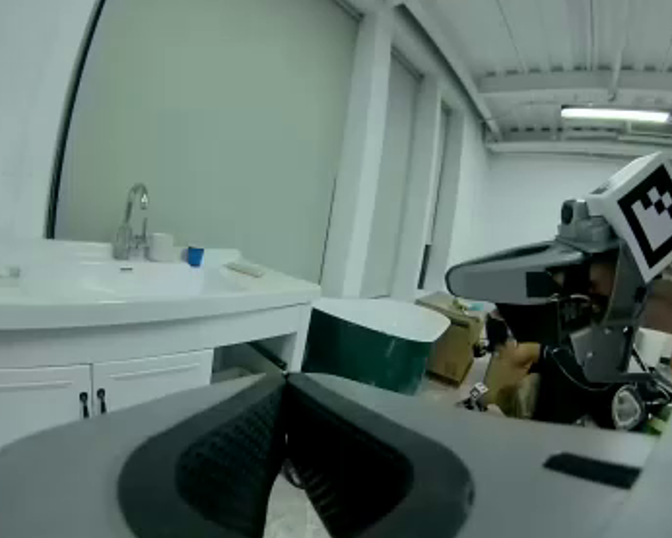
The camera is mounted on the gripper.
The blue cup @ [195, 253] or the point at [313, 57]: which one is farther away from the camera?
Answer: the point at [313, 57]
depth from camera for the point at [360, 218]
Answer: 188.9cm
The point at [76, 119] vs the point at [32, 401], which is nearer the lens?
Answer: the point at [32, 401]
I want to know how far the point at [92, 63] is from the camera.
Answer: 67.3cm
